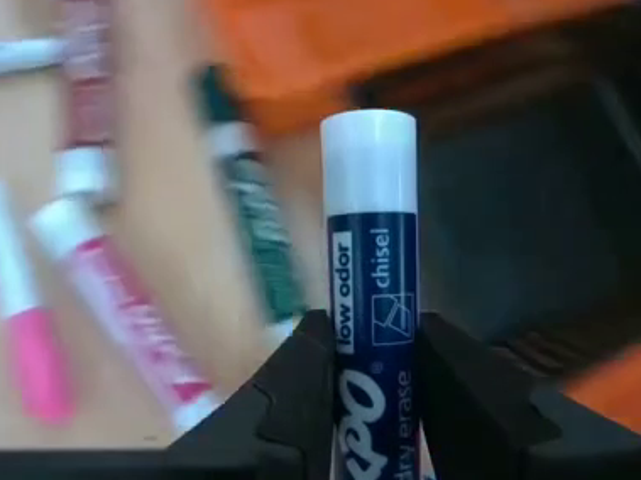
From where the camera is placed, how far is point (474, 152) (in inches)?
9.11

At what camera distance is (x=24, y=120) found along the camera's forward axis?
8.19 inches

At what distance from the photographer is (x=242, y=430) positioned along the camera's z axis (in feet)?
0.20

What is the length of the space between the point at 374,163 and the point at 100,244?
128 millimetres

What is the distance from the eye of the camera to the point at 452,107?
8.43 inches

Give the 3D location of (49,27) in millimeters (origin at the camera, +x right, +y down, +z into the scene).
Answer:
(-109, -86, 219)

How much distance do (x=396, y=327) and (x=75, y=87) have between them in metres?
0.16

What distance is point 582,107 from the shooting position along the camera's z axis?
246 millimetres

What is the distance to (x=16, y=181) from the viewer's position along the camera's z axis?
0.20 meters

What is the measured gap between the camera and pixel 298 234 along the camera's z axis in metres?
0.21

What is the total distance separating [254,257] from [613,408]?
15.1 centimetres

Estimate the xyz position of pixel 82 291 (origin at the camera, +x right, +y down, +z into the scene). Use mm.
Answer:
(-85, 18, 196)

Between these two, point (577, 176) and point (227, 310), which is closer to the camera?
point (227, 310)

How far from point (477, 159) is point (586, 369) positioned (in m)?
0.10

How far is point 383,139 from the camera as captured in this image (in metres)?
0.09

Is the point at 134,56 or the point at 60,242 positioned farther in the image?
the point at 134,56

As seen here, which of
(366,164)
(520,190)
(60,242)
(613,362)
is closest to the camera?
(366,164)
